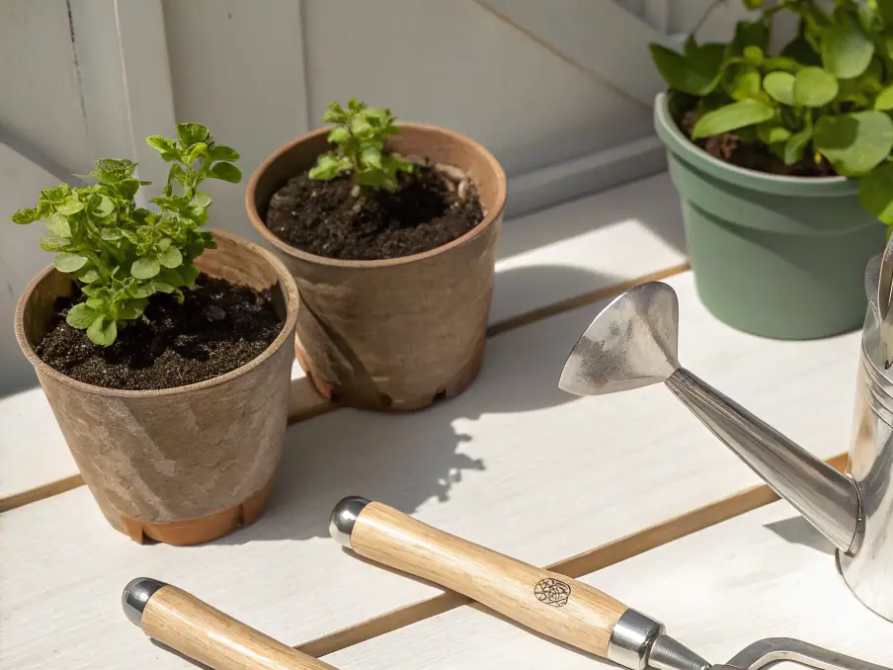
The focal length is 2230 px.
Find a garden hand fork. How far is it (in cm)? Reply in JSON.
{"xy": [653, 648], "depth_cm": 92.1}
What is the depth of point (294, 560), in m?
0.984
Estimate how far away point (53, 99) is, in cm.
103.7
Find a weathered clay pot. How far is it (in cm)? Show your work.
Location: (182, 425)
Edges: (122, 531), (261, 247)
Size in pixels = √((261 − 122)² + (531 − 247)²) = 316 px
True size ≈ 13.4 cm
Distance = focal length × true size / size in pixels = 2230 × 13.4 / 316 = 94.6 cm
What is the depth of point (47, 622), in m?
0.952
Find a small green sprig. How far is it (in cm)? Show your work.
Location: (132, 231)
Edges: (67, 322), (213, 142)
Size in pixels = √((213 − 67)² + (322 − 142)²) = 232 px
True size ≈ 9.6 cm
Distance = focal length × true size / size in pixels = 2230 × 9.6 / 232 = 92.3 cm
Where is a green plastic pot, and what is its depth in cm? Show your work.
Location: (776, 240)
Edges: (656, 129), (863, 287)
Size in pixels = √((863 − 656)² + (287 − 129)²) = 260 px
True size ≈ 12.6 cm
Distance = focal length × true size / size in pixels = 2230 × 12.6 / 260 = 108.1 cm
